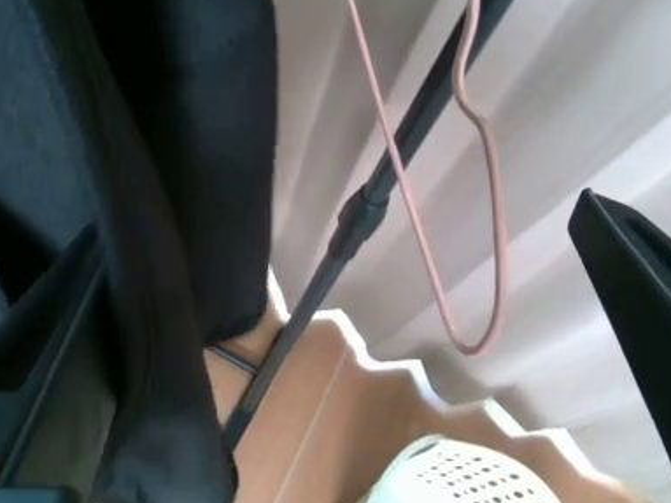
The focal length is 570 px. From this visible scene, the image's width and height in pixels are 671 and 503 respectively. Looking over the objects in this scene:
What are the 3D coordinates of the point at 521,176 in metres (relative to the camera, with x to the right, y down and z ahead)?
(0.217, -0.088, 0.661)

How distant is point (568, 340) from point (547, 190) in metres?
0.369

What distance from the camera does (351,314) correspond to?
114.5 centimetres

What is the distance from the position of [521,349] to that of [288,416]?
45.5 cm

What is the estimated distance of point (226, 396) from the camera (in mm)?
1092

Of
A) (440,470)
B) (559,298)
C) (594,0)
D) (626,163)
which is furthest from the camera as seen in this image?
(440,470)

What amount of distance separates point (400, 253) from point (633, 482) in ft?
2.568

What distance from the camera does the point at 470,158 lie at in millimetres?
670

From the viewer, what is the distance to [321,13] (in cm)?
57.4

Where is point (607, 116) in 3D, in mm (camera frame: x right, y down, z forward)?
(264, -132, 549)

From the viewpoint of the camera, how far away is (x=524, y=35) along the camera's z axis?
0.515 metres

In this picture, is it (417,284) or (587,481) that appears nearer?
(417,284)

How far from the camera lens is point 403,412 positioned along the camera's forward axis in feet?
3.868

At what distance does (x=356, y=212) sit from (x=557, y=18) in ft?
0.814

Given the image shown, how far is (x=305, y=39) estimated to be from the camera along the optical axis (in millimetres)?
613

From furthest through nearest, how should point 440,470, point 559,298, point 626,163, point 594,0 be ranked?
point 440,470 > point 559,298 > point 626,163 > point 594,0

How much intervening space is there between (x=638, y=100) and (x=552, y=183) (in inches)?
5.91

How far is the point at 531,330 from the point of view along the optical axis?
37.18 inches

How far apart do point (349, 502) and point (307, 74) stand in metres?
0.798

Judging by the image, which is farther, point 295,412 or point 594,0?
point 295,412

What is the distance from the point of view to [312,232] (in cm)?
97.3

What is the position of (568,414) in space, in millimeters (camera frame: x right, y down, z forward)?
(472, 330, 1159)

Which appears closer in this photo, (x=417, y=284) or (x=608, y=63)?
(x=608, y=63)
